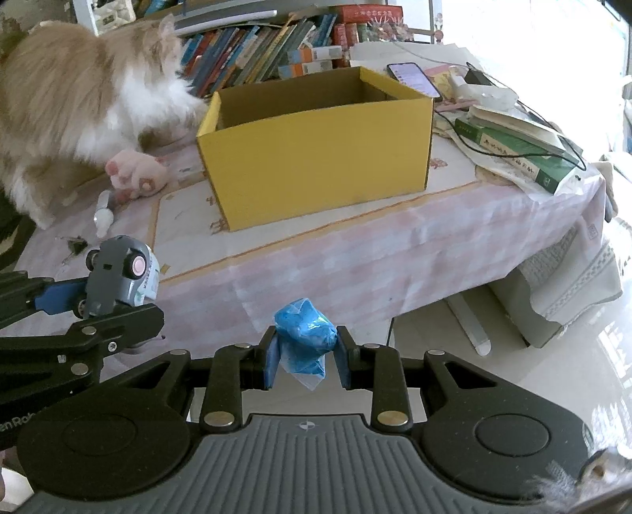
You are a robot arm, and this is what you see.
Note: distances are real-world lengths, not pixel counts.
Query: What distance is there between point (x=124, y=273) and point (x=250, y=152)?
Result: 17.1 cm
Query: In the actual world, point (x=282, y=503) is how far from point (x=156, y=234)?
Result: 36.7 cm
Query: How far away from the viewer does point (x=124, y=273) sit?
Result: 13.1 cm
